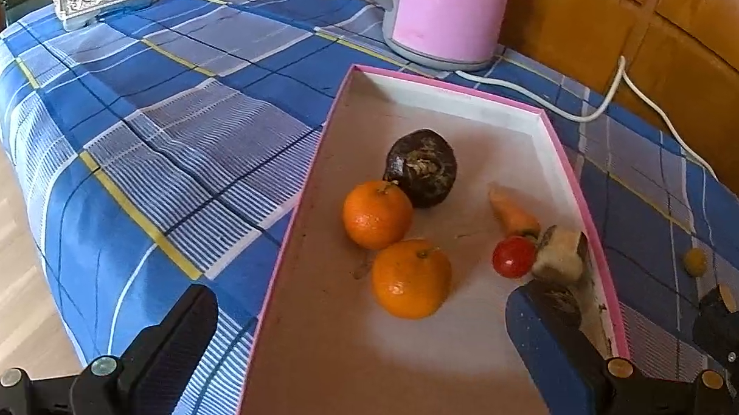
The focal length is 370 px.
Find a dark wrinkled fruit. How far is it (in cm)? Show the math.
Location: (423, 164)
Opposite edges: (395, 142), (449, 190)
Apparent size = sqrt((449 - 395)^2 + (190 - 142)^2) = 72 px
Physical size: about 4.6 cm
Depth = focal length * physical size / apparent size = 370 * 4.6 / 72 = 23.6 cm
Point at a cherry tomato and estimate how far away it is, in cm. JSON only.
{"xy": [514, 257], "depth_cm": 20.1}
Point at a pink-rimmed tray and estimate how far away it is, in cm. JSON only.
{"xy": [351, 386], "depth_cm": 15.6}
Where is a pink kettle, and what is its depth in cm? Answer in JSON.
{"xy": [443, 2], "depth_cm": 36.5}
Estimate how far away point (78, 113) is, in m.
0.27
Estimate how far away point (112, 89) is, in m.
0.31
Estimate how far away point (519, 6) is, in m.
0.49
